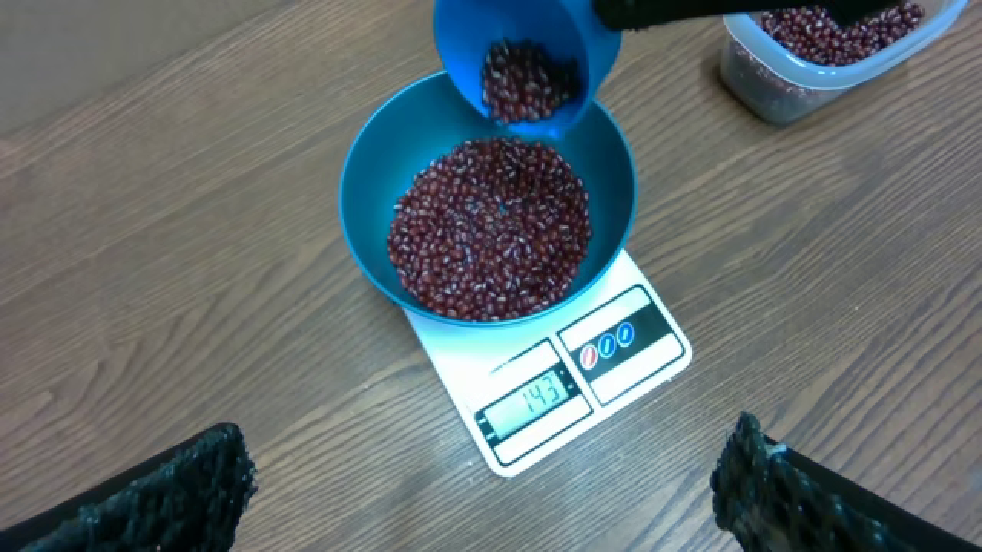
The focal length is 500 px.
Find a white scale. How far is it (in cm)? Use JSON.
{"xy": [540, 376], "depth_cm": 32.2}
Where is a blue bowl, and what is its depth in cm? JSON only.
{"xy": [424, 121], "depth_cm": 32.6}
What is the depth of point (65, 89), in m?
0.457
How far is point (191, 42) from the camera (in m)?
0.469
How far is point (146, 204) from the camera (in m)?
0.408
